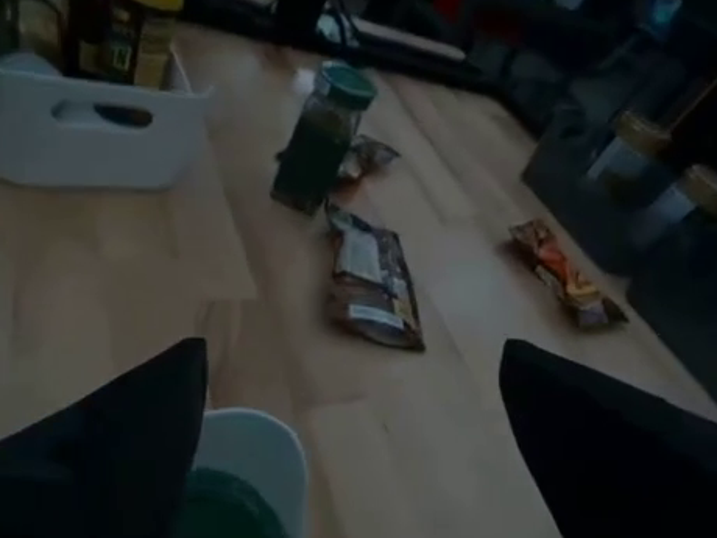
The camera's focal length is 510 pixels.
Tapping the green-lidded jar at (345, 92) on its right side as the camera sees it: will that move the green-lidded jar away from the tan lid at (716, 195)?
Yes.
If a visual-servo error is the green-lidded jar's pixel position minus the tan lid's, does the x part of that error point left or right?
Left.
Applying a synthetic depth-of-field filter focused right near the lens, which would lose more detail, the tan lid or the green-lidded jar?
The tan lid.
